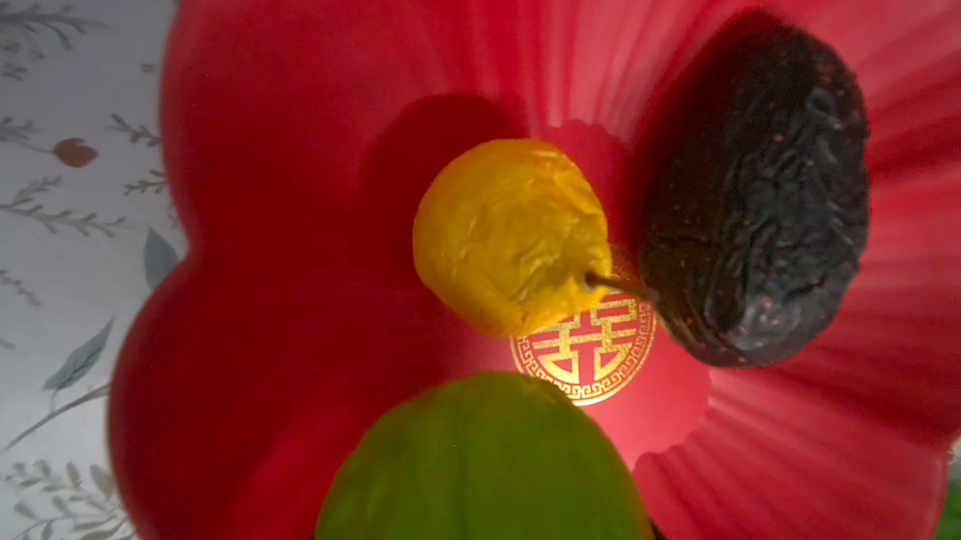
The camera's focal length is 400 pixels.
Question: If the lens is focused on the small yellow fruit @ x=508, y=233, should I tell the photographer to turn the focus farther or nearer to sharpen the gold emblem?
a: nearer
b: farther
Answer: b

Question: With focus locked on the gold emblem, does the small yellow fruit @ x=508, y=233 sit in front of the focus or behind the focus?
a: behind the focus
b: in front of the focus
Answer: b

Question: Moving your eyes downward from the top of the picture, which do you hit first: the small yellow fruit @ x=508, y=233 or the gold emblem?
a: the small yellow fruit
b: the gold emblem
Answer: a

